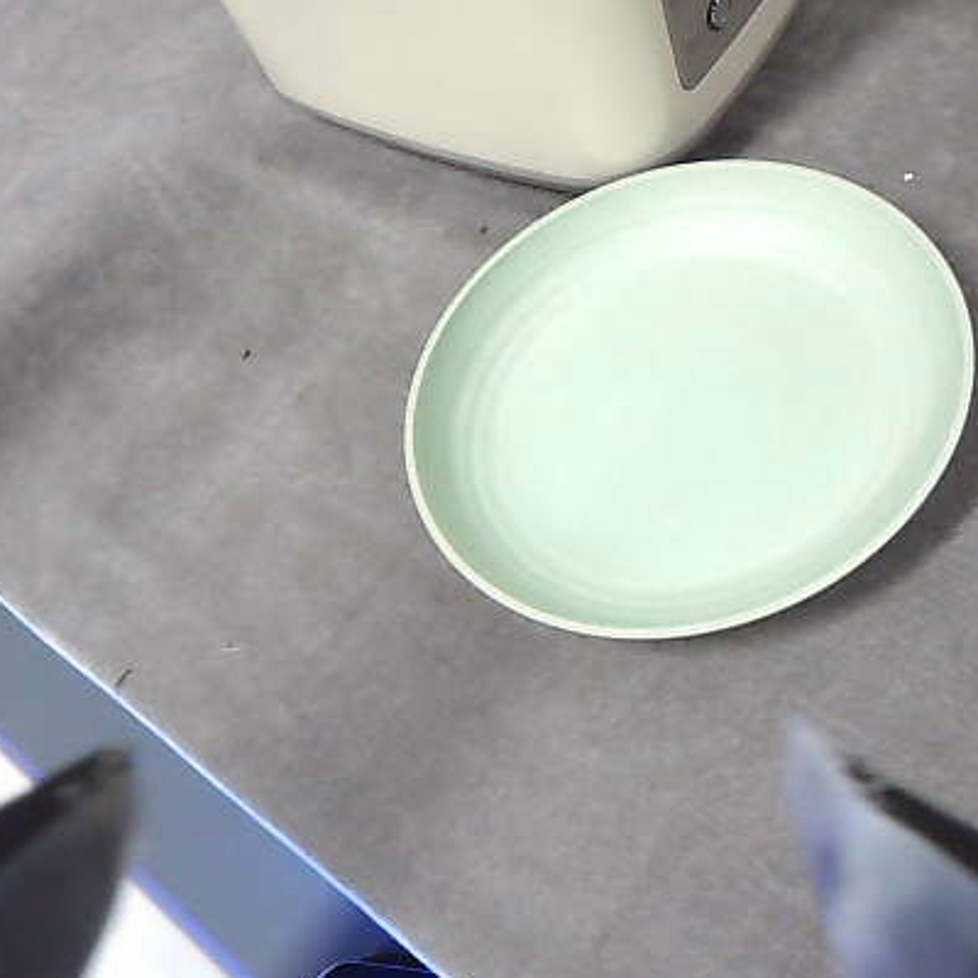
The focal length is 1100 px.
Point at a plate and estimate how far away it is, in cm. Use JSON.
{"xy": [690, 397], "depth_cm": 40.7}
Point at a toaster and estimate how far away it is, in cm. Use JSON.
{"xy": [548, 79], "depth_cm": 40.5}
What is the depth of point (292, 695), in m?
0.411
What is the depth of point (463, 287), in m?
0.435
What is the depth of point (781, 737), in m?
0.343
